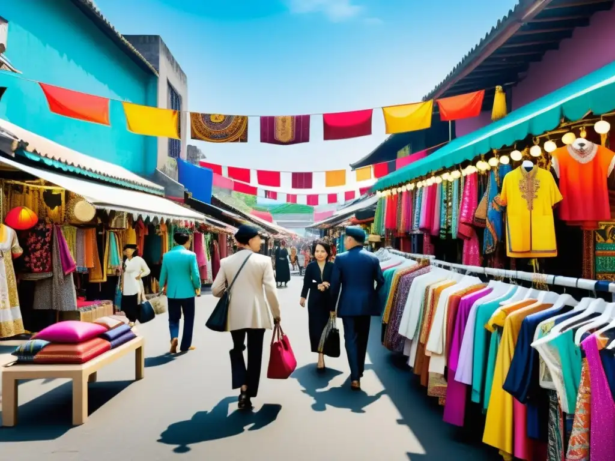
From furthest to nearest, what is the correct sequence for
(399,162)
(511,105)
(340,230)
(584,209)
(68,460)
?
(340,230), (399,162), (511,105), (584,209), (68,460)

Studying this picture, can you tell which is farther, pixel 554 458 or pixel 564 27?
pixel 564 27

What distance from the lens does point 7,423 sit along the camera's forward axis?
3693 millimetres

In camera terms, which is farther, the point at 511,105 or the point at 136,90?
the point at 136,90

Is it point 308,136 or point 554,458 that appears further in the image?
point 308,136

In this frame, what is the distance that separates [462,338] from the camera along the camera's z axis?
3490mm

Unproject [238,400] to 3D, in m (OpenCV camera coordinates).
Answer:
(-0.69, 1.68, 4.39)

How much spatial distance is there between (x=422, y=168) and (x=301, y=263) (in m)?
23.5

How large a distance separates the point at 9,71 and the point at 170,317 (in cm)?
595

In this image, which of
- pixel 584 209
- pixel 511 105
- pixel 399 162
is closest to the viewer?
pixel 584 209

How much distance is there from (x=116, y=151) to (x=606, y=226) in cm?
1326

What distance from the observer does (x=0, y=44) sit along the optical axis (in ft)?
20.2

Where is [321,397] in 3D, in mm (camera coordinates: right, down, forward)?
(138, 1700, 4535)

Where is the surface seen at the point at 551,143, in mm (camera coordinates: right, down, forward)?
(2305, -825, 4199)

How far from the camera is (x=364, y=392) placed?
4703mm

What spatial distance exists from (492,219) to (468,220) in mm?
500

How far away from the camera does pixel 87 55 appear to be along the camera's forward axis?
470 inches

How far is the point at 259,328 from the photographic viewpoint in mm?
4250

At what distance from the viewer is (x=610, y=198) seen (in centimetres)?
447

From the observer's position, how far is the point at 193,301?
6.37m

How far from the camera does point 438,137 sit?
45.0ft

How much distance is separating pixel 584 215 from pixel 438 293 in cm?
163

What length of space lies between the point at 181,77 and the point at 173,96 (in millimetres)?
1526
